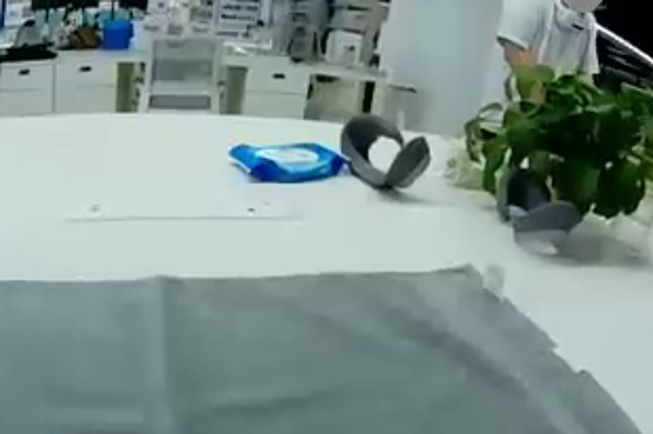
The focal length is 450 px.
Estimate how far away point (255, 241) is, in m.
0.496
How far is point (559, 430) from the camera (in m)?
0.298
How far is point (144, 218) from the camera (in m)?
0.497
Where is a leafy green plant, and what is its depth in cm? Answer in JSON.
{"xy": [590, 140], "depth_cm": 59.4}
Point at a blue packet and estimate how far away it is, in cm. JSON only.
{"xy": [306, 161], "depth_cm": 72.0}
